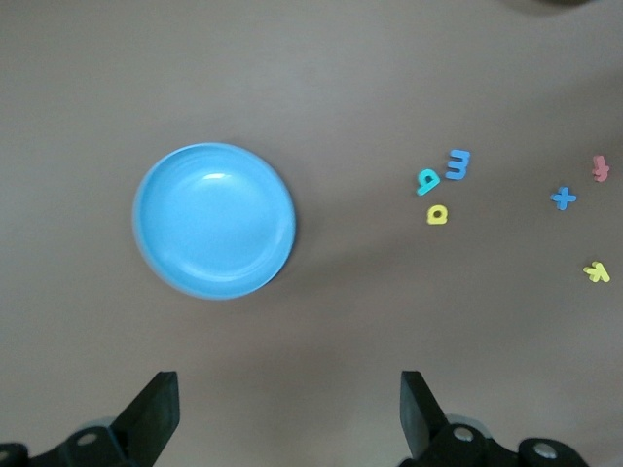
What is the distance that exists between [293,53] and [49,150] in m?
0.324

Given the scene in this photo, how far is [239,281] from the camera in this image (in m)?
0.494

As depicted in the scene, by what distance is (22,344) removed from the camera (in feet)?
1.726

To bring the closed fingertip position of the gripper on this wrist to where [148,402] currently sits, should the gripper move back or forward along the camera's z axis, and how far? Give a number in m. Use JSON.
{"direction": "back", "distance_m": 0.040}

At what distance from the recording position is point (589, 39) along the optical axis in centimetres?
44.5

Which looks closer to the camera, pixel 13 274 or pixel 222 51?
pixel 222 51

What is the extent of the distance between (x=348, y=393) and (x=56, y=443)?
1.456 feet

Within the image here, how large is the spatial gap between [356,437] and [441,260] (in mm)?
302

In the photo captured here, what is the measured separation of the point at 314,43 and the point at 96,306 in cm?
44.7

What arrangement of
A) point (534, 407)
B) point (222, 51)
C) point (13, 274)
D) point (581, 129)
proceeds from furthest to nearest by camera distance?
point (534, 407) > point (13, 274) > point (581, 129) > point (222, 51)

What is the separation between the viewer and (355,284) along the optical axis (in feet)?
1.686

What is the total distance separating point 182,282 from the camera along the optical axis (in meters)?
0.488

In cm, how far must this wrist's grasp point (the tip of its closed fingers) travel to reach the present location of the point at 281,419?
45.3

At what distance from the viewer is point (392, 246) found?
1.647ft

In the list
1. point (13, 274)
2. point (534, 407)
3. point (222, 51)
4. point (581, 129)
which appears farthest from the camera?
point (534, 407)

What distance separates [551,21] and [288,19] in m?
0.308

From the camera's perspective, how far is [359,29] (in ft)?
1.436

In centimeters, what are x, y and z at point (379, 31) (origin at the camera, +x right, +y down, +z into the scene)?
(7.6, -24.1, 43.9)

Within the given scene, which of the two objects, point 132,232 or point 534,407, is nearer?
point 132,232

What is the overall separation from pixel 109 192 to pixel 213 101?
0.177m

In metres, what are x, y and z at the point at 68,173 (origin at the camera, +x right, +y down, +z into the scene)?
(-0.310, -0.081, 0.471)

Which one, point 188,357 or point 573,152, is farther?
point 188,357

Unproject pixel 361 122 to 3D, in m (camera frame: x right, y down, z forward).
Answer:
(0.058, -0.142, 0.463)

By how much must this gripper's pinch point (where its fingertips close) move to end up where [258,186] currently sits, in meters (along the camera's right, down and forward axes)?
(-0.060, -0.126, 0.307)

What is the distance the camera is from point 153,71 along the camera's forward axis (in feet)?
1.457

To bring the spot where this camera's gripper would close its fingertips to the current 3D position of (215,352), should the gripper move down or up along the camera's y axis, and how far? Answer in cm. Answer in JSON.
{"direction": "down", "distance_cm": 10.1}

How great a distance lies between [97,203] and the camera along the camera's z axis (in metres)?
0.481
